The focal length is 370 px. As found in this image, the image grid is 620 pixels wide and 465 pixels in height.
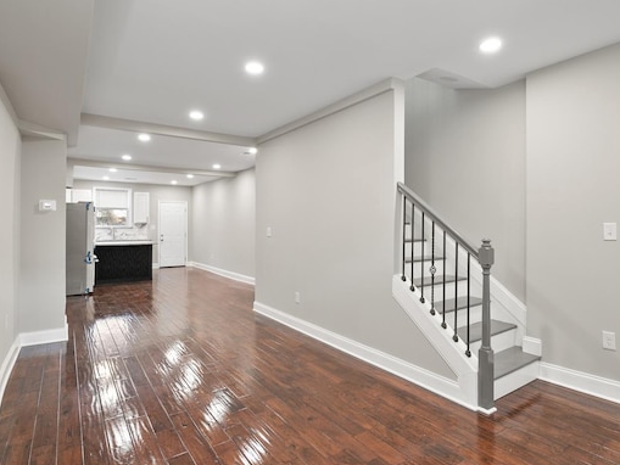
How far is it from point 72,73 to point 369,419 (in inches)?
121

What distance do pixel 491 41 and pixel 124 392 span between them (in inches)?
144

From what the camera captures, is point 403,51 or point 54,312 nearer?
point 403,51

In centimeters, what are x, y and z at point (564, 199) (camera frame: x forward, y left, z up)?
(283, -199, 26)

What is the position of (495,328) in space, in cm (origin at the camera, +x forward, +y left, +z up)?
(315, -161, -83)

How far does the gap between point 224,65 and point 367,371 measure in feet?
9.20

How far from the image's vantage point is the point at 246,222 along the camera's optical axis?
8.39m

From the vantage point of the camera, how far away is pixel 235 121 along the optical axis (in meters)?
4.53

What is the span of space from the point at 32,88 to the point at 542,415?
170 inches

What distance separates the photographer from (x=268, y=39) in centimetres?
257

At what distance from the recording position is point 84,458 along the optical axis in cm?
200

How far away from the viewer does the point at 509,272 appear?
3.34 meters

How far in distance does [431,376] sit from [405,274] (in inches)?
34.5

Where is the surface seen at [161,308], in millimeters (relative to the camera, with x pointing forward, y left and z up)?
(5688, 2239, -1154)

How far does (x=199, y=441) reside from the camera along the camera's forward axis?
7.03ft

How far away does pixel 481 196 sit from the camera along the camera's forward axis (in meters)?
3.56

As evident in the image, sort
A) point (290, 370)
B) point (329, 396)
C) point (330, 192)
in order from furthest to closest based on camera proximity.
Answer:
point (330, 192), point (290, 370), point (329, 396)

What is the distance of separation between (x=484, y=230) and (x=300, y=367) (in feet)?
7.14

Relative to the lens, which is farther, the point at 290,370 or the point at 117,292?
the point at 117,292

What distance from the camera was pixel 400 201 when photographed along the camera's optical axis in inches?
127

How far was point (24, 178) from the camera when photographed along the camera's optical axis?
399 centimetres

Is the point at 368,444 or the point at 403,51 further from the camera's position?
the point at 403,51

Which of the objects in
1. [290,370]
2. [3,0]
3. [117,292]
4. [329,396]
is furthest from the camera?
[117,292]
